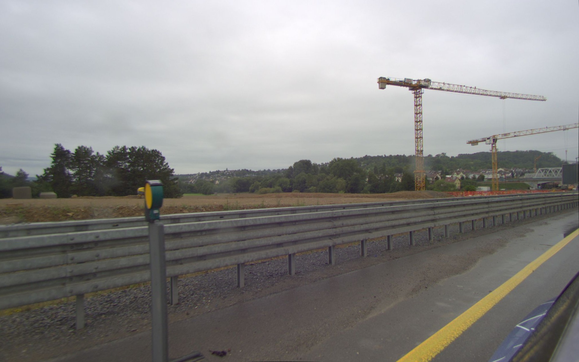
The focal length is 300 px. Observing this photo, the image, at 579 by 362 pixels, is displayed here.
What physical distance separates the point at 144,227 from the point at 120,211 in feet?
3.36

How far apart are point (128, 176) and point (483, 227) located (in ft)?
265

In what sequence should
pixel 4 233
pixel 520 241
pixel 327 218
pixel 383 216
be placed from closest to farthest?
1. pixel 4 233
2. pixel 327 218
3. pixel 383 216
4. pixel 520 241

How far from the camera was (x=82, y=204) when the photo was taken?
34.6 ft

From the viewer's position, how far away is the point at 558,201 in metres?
16.9

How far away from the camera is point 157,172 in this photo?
75.0m

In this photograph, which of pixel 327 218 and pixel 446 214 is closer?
pixel 327 218

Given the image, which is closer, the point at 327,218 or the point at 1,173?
the point at 327,218

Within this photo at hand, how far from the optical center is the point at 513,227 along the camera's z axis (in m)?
10.1

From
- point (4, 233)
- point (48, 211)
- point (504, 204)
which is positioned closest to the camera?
point (4, 233)

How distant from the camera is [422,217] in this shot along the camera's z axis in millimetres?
7575

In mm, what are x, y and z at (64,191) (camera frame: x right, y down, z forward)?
(-51250, 3020, 69324)

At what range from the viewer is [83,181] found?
70060 millimetres

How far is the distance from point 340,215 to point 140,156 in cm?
8121

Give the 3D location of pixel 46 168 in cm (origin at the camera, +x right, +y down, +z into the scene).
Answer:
(-5851, -222, 7329)

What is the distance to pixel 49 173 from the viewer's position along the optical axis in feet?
241

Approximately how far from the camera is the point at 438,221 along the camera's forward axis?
26.5ft

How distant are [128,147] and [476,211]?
8370cm

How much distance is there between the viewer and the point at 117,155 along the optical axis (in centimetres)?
7393

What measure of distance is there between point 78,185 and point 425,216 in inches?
3222

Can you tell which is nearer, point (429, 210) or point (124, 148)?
point (429, 210)

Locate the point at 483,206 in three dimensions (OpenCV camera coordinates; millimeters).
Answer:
(6639, 944, 10036)

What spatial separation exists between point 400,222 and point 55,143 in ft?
282
